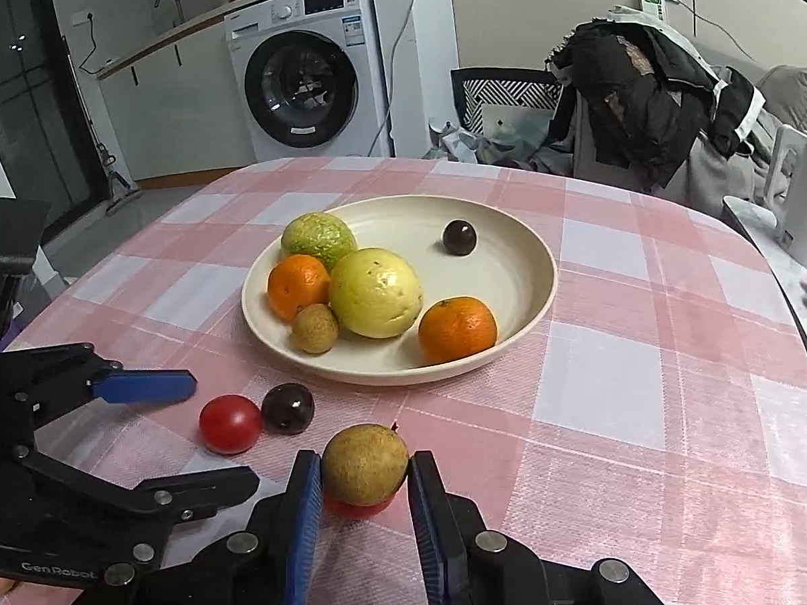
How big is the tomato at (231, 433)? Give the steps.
Real size ≈ 2.8 cm
Edges: (224, 395), (236, 454)
Apparent size = sqrt((236 - 224)^2 + (454 - 395)^2) = 60 px
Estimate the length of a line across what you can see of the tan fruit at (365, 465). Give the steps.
Real size ≈ 2.6 cm
Edges: (365, 423), (365, 506)
Apparent size = 506 - 423 = 83 px
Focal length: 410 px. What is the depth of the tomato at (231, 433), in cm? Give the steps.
Depth = focal length * real size / apparent size = 410 * 2.8 / 60 = 19.1 cm
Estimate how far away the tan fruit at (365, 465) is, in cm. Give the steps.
Depth = focal length * real size / apparent size = 410 * 2.6 / 83 = 12.8 cm
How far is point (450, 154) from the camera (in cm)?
142.2
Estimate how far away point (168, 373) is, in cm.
20.4
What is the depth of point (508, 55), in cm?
157.1
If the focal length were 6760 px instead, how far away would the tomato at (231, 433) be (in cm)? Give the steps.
Depth = focal length * real size / apparent size = 6760 * 2.8 / 60 = 315.5 cm
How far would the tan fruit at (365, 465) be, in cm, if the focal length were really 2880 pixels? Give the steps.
Depth = focal length * real size / apparent size = 2880 * 2.6 / 83 = 90.2 cm
